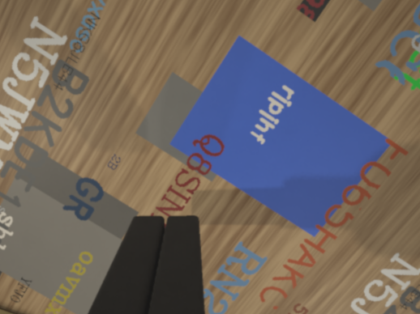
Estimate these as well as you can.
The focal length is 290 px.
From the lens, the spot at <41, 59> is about 0.12 metres away.
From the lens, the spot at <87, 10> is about 0.12 metres away.
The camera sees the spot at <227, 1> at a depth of 0.12 metres.
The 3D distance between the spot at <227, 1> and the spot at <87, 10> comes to 0.06 metres.
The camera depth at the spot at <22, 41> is 0.12 metres.
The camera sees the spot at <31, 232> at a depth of 0.13 metres.
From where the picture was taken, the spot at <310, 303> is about 0.15 metres away.
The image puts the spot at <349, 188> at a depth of 0.13 metres.
